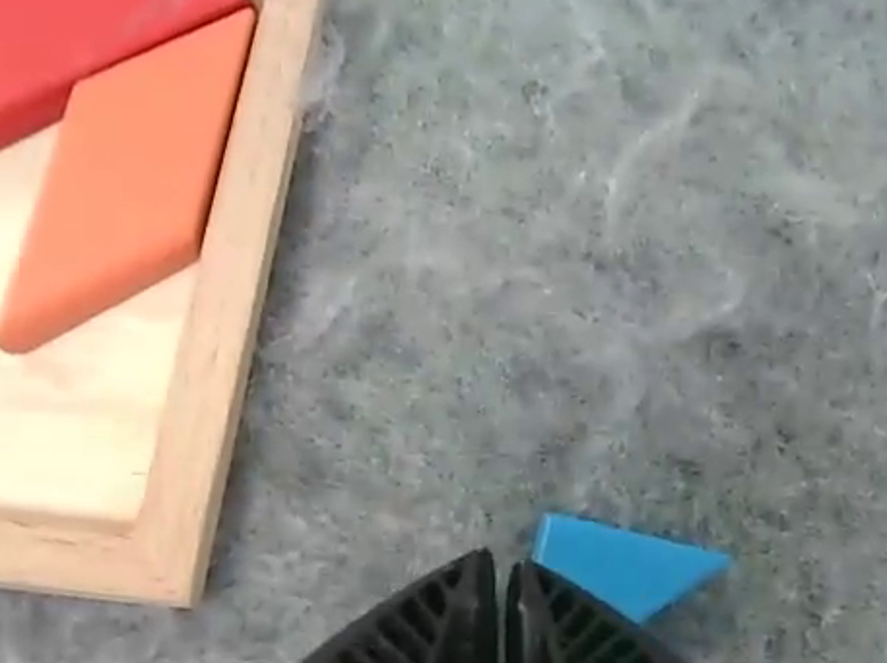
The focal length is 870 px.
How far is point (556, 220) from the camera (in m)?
0.176
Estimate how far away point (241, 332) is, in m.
0.147
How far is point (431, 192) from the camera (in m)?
0.172
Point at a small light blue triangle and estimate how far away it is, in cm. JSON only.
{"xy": [635, 561], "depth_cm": 15.1}
